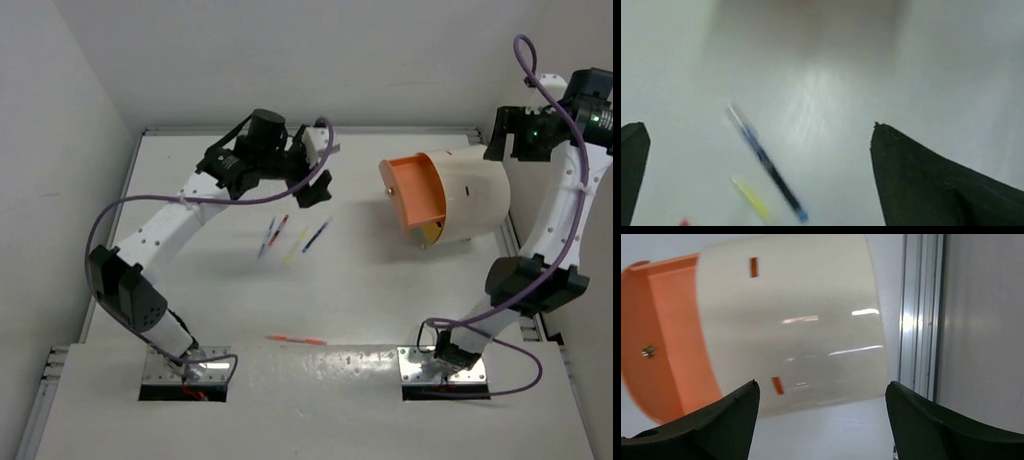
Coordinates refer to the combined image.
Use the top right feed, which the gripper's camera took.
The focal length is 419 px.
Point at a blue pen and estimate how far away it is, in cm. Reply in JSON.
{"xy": [767, 173], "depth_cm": 43.4}
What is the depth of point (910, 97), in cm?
43.9
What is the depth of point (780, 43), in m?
0.46
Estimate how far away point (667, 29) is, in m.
0.48
